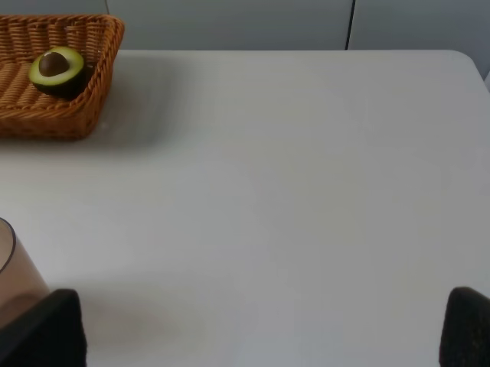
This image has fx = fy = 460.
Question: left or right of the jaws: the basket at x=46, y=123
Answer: left

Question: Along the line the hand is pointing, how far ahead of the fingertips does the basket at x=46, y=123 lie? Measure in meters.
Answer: 0.377

